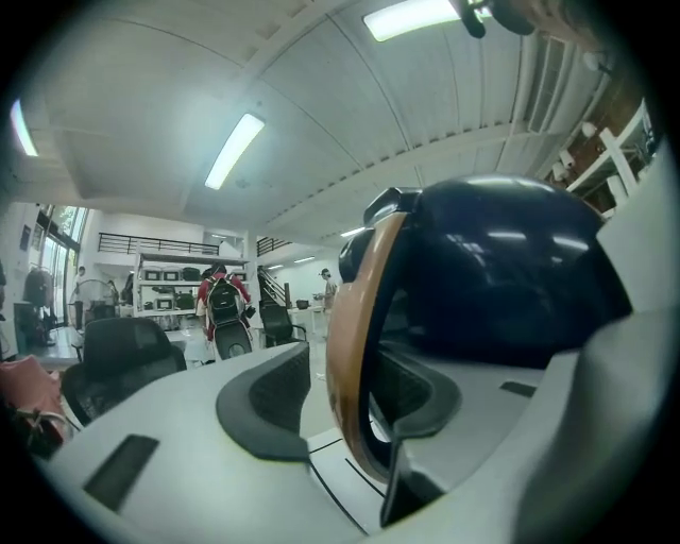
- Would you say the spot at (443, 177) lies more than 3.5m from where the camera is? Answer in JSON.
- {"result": false}
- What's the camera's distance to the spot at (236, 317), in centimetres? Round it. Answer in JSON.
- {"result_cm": 138}
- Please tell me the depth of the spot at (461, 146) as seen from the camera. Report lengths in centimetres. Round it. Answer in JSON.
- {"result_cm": 148}
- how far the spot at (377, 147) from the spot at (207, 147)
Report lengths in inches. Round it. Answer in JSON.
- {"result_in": 81}
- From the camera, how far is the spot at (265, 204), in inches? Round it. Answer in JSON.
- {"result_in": 110}
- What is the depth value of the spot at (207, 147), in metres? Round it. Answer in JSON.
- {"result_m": 1.23}
